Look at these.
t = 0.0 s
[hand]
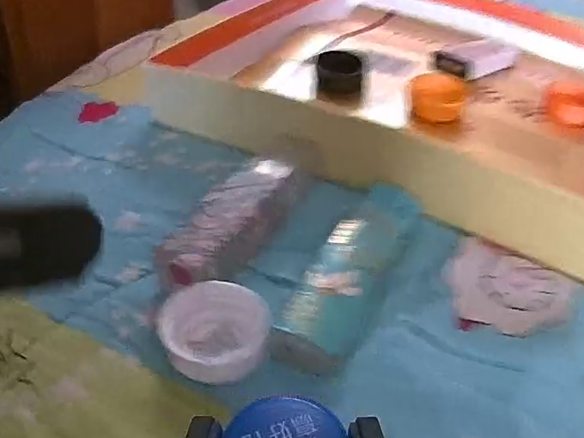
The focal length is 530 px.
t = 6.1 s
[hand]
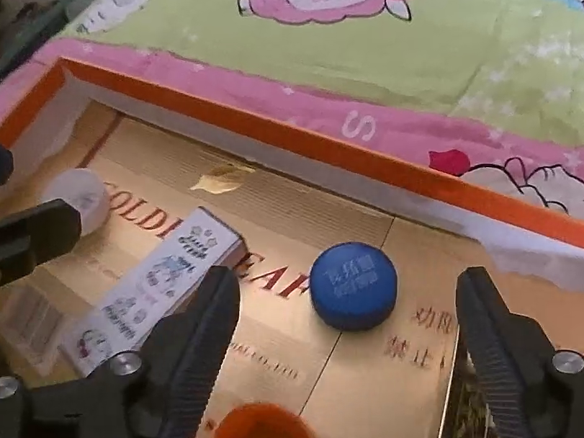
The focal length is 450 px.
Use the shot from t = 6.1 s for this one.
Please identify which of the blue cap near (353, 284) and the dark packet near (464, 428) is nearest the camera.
Between the blue cap near (353, 284) and the dark packet near (464, 428), the one closer to the camera is the dark packet.

